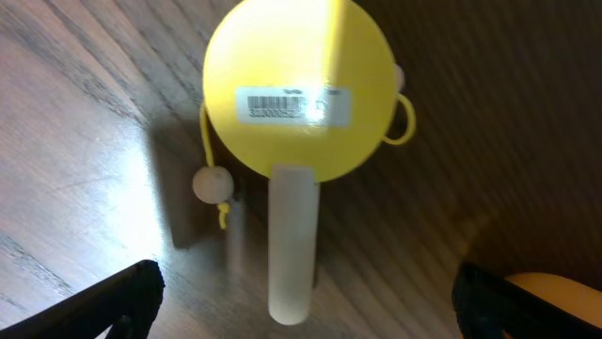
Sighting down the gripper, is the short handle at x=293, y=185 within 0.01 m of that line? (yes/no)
No.

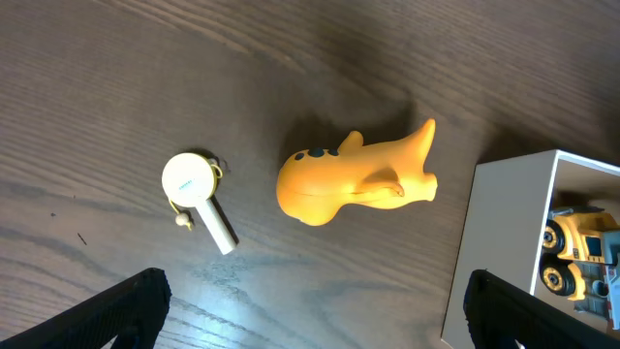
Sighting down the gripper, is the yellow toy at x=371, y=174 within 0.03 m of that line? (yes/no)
No.

